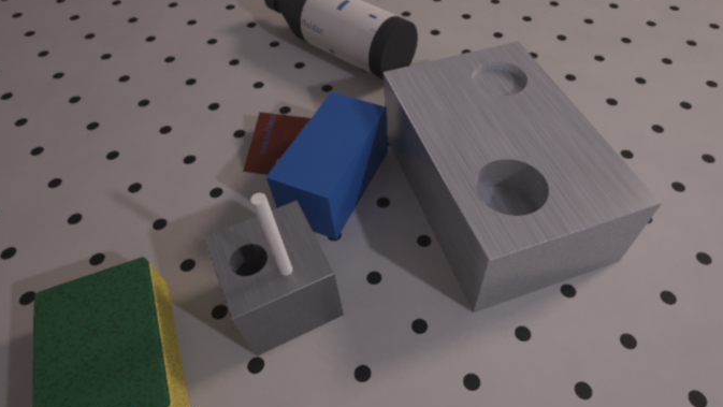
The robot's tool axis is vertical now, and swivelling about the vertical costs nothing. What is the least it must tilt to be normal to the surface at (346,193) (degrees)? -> 90°
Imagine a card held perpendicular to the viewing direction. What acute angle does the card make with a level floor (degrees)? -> 38°
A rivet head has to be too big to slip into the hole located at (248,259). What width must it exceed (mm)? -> 23 millimeters
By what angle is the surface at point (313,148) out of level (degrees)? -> 0°
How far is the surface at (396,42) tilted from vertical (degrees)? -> 0°
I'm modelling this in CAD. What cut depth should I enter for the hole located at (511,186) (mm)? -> 28 millimeters
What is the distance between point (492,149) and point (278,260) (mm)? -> 158 millimeters
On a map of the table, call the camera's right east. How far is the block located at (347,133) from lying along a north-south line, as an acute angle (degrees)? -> 30°
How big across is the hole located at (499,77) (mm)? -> 43 millimeters
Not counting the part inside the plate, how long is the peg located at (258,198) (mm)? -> 68 millimeters
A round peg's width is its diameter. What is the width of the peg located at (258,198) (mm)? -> 7 millimeters
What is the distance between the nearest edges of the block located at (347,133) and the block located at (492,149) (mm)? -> 4 millimeters
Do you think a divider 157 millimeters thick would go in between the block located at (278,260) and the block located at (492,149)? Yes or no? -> no
